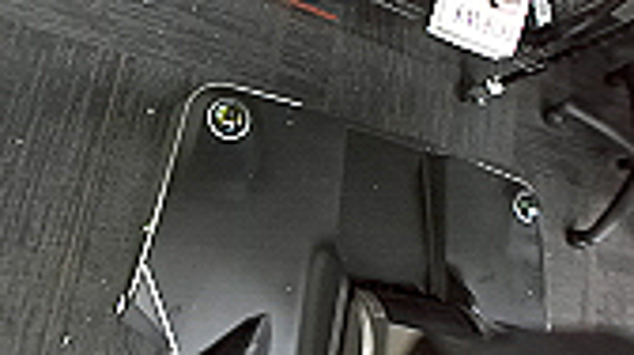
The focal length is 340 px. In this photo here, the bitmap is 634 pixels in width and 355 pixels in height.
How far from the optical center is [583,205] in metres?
1.085

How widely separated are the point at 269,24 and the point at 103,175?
0.478 m

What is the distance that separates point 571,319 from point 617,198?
384 mm

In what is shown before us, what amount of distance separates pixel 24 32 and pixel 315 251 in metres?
0.644

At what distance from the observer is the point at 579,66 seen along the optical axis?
1174 millimetres

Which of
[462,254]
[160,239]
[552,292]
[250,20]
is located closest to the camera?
[160,239]

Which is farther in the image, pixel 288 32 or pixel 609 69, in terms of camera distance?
pixel 609 69

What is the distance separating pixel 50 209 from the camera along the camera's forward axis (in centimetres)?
57.5

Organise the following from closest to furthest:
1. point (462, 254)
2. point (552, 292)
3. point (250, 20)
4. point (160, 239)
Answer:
point (160, 239) → point (462, 254) → point (250, 20) → point (552, 292)

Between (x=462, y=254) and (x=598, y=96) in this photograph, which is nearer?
(x=462, y=254)

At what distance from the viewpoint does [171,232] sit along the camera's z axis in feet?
1.272

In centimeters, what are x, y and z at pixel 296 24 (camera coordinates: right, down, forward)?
(-3.9, -38.4, 79.8)

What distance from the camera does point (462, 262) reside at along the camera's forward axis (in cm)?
54.0

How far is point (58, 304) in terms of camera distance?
560mm

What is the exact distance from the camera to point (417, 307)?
411mm

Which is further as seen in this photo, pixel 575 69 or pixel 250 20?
pixel 575 69

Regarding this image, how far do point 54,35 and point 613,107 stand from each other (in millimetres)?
1677

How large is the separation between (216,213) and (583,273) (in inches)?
46.17

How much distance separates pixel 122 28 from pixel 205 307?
22.79 inches

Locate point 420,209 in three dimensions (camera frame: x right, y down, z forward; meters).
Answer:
(0.183, 0.039, 0.573)

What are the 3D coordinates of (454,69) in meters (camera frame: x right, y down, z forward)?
(0.410, -0.338, 0.973)

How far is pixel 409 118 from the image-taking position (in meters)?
0.896

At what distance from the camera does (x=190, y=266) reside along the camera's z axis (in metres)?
0.386
